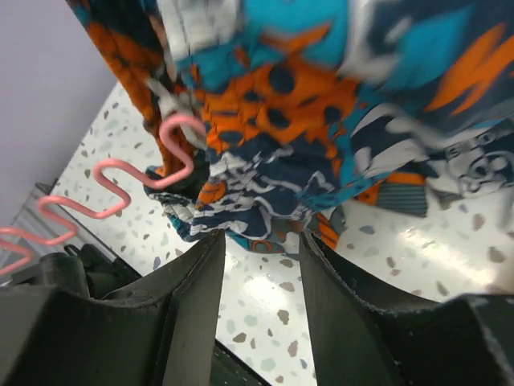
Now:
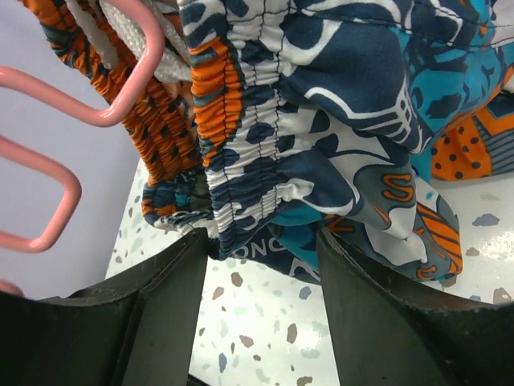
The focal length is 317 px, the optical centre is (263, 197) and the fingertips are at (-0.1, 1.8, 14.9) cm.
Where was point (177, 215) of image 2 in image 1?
[165, 195]
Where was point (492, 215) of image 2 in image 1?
[372, 228]
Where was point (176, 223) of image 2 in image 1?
[163, 202]
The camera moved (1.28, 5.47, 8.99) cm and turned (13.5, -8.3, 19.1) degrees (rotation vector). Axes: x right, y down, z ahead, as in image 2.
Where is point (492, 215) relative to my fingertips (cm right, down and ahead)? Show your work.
Same point in image 1: (372, 228)
Lens distortion: small
Corrected for the turn = (372, 228) rotated by (-13.5, 8.3, -19.1) degrees = (449, 259)
Disparity in y = 259 − 215 = 44 px
Pixels from centre = 259 − 197 = 62 px
Depth = (focal length × move down − pixels from centre × move ahead) / disparity = (317 × 5.47 − 62 × 8.99) / 44 = (1733.99 − 557.38) / 44 = 1176.61 / 44 = 26.7 cm
Right of the camera ≈ 19.6 cm
Down from the camera ≈ 1.5 cm
From the fingertips = (right, down, depth) − fingertips = (19.6, 1.5, 26.7) − (-0.1, 1.8, 14.9) = (19.7, -0.3, 11.8) cm
Between the fingers? no
